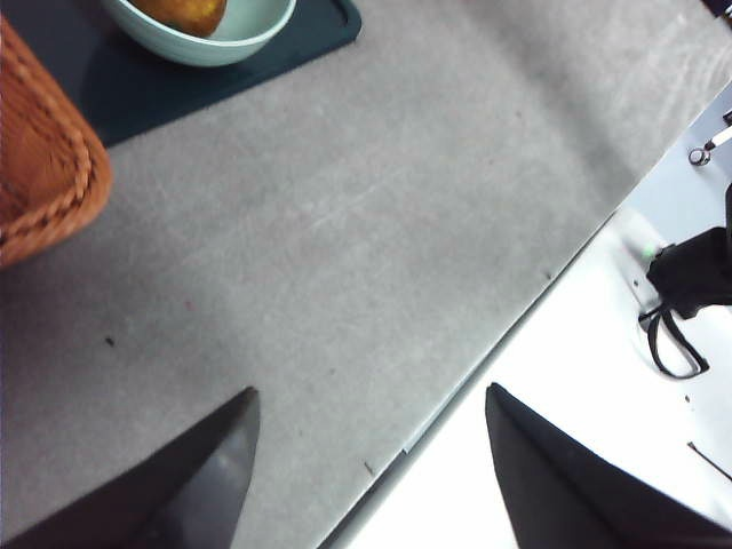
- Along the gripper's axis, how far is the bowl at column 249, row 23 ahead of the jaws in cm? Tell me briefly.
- About 28.2 centimetres, forward only.
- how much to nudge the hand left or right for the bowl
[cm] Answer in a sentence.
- I'd say 8.5 centimetres to the left.
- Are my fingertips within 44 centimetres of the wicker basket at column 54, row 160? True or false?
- True
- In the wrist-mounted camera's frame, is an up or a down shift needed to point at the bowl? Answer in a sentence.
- Go up to aim at the bowl.
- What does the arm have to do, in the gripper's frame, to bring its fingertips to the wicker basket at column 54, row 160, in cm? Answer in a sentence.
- The gripper should go 14.9 centimetres to the left, 3.6 centimetres up and 14.0 centimetres forward.
